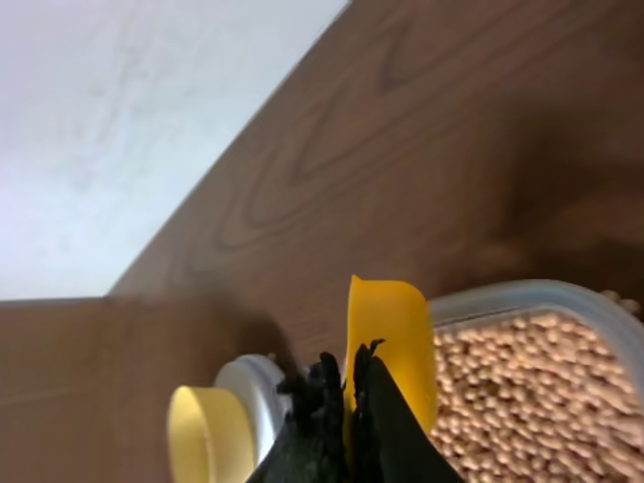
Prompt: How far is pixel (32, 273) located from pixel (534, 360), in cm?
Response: 95.4 cm.

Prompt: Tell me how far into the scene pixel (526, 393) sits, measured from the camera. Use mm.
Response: 194 mm.

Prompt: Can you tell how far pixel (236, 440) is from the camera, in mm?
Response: 385 mm.

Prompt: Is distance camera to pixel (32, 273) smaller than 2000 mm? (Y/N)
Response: Y.

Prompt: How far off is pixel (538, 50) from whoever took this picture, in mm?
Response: 237 mm.

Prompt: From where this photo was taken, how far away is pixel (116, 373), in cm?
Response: 101.9 cm.

